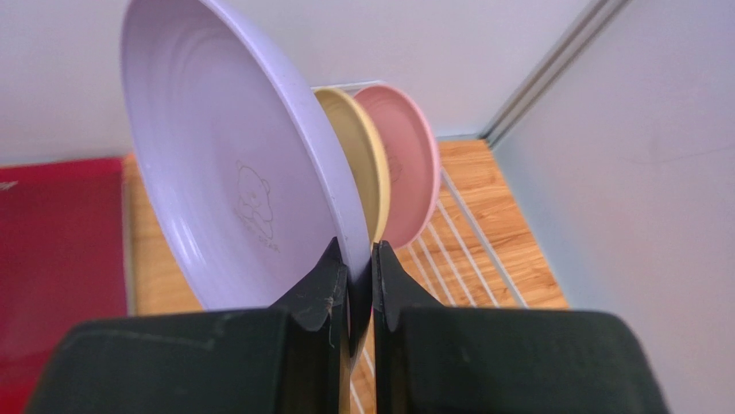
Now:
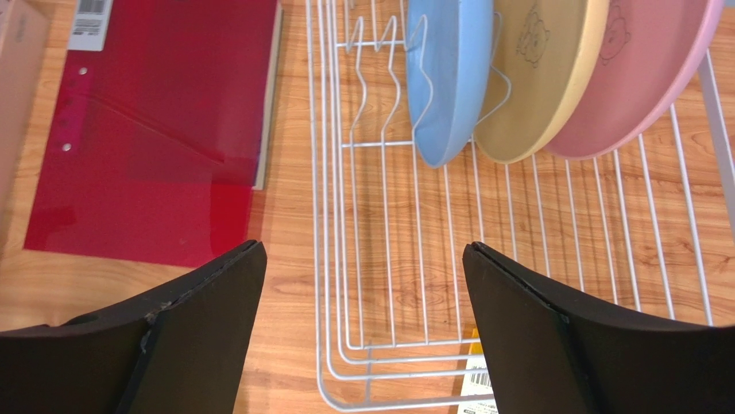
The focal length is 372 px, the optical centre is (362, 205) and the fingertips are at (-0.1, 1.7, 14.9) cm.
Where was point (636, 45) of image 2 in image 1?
[406, 169]
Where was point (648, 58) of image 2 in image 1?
[415, 176]
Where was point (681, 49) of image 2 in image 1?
[429, 162]
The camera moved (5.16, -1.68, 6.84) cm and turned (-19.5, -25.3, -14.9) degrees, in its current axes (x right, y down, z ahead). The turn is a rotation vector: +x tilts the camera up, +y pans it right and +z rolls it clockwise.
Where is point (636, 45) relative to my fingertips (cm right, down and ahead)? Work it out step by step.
Match in image 1: (406, 169)
Lens distortion: small, but the shift is too small to rely on once the turn is undone
Estimated depth: about 26.5 cm
Right of the camera: about 19.8 cm
Down from the camera: about -11.6 cm
From the fingertips = (right, down, depth) - fingertips = (19.8, -11.6, 26.5) - (-0.1, 1.7, 14.9) = (19.9, -13.3, 11.6) cm
Would the fingertips close on that exact spot? no
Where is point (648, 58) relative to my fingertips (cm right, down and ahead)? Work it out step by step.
Match in image 1: (415, 176)
Lens distortion: small
Without the rotation = (415, 176) rotated by (19.5, 25.3, 14.9) degrees = (650, 65)
Parallax in y = 65 - 58 = 7 px, too small to triangulate
Estimated depth: about 25.3 cm
Right of the camera: about 19.7 cm
Down from the camera: about -10.2 cm
From the fingertips = (right, down, depth) - fingertips = (19.7, -10.2, 25.3) - (-0.1, 1.7, 14.9) = (19.8, -11.9, 10.4) cm
Would the fingertips close on that exact spot? no
